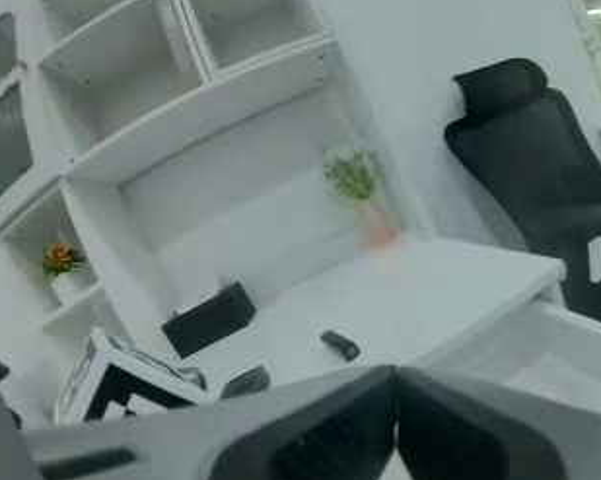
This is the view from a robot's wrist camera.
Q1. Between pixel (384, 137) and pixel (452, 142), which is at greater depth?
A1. Pixel (452, 142), it's more distant.

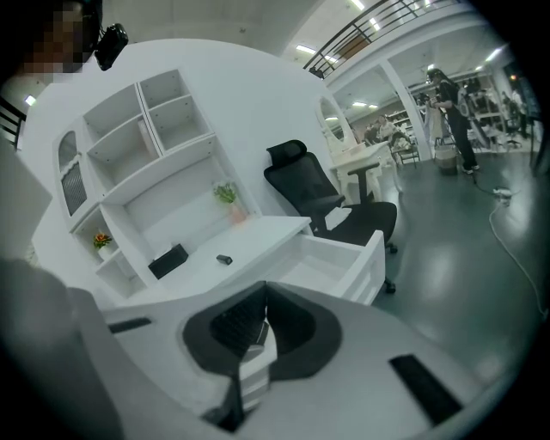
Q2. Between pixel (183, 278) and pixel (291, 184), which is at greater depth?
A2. Pixel (291, 184), it's more distant.

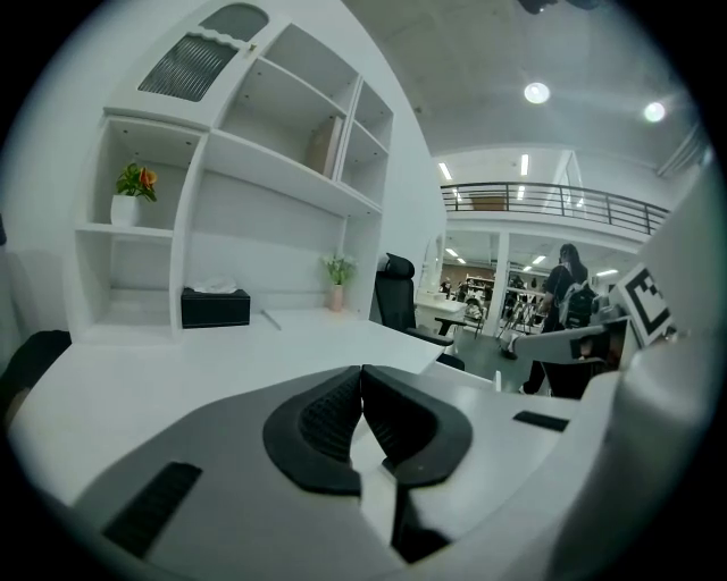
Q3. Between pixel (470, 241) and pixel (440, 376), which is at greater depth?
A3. Pixel (470, 241), it's more distant.

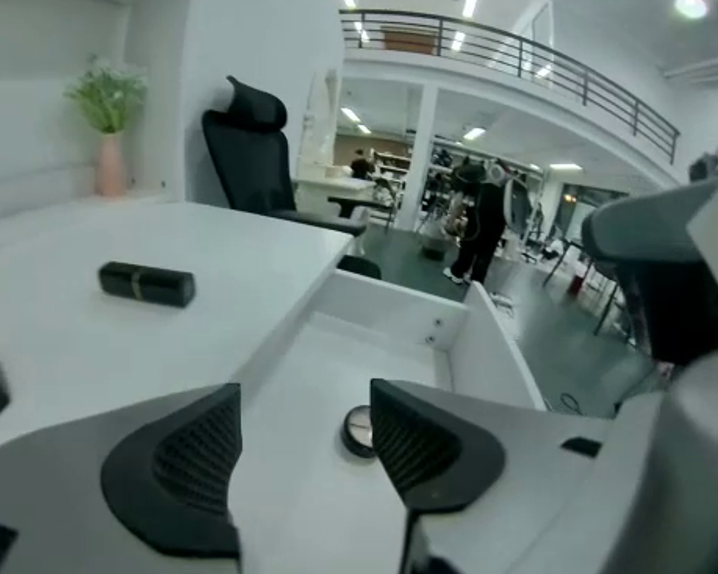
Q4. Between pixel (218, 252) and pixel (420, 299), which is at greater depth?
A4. Pixel (420, 299), it's more distant.

